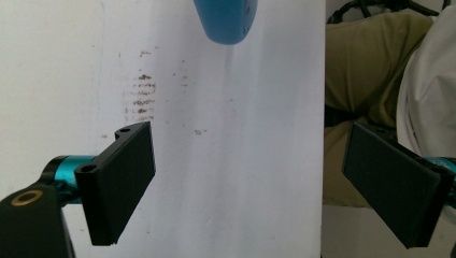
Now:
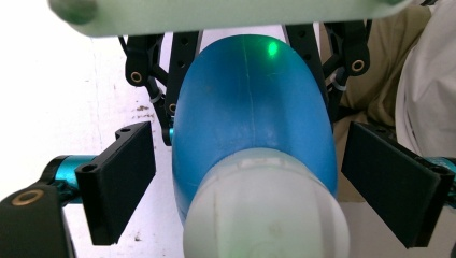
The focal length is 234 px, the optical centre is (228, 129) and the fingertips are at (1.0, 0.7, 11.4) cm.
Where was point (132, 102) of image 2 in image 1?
[135, 71]
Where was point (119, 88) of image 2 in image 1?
[124, 56]
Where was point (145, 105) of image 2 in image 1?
[148, 75]
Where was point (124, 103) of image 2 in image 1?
[127, 71]
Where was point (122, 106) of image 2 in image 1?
[124, 74]
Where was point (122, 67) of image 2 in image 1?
[129, 35]
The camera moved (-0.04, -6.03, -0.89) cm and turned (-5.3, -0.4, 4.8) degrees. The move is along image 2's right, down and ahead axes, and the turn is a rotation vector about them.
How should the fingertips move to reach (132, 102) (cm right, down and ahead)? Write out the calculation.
Match in image 1: (135, 71)
Lens distortion: small
Corrected for the turn = (135, 71) rotated by (5.3, 0.4, -4.8) degrees = (129, 56)
Shift in y = 56 - 102 = -46 px
Pixels from centre = 56 - 129 = -73 px
Depth = (focal length × move down - pixels from centre × move ahead) / shift = (234 × (-6.03) - (-73) × (-0.89)) / (-46) = (-1411.02 - 64.97) / (-46) = -1475.99 / (-46) = 32.1 cm
Right of the camera = (x - centre x) × depth / focal length = (132 - 228) × 32.1 / 234 = -13.2 cm
Down from the camera = (y - centre y) × depth / focal length = (102 - 129) × 32.1 / 234 = -3.7 cm
From the fingertips = (right, down, depth) - fingertips = (-13.2, -3.7, 32.1) - (1.0, 0.7, 11.4) = (-14.2, -4.4, 20.7) cm
Between the fingers? no
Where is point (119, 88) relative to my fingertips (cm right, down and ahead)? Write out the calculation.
Match in image 1: (124, 56)
Lens distortion: small
Corrected for the turn = (124, 56) rotated by (5.3, 0.4, -4.8) degrees = (116, 41)
Shift in y = 41 - 88 = -47 px
Pixels from centre = 41 - 129 = -88 px
Depth = (focal length × move down - pixels from centre × move ahead) / shift = (234 × (-6.03) - (-88) × (-0.89)) / (-47) = (-1411.02 - 78.32) / (-47) = -1489.34 / (-47) = 31.7 cm
Right of the camera = (x - centre x) × depth / focal length = (119 - 228) × 31.7 / 234 = -14.8 cm
Down from the camera = (y - centre y) × depth / focal length = (88 - 129) × 31.7 / 234 = -5.6 cm
From the fingertips = (right, down, depth) - fingertips = (-14.8, -5.6, 31.7) - (1.0, 0.7, 11.4) = (-15.8, -6.3, 20.3) cm
Between the fingers? no
